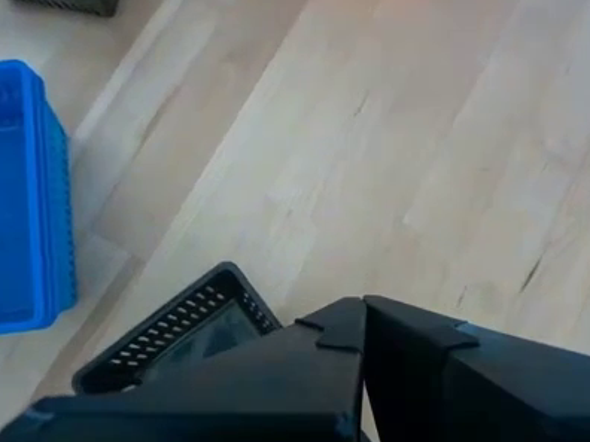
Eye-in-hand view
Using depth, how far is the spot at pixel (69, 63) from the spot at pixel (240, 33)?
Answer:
4.9 in.
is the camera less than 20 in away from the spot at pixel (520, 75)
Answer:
Yes.
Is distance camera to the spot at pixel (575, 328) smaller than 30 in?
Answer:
Yes.
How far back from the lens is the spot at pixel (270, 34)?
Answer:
14.5 in.
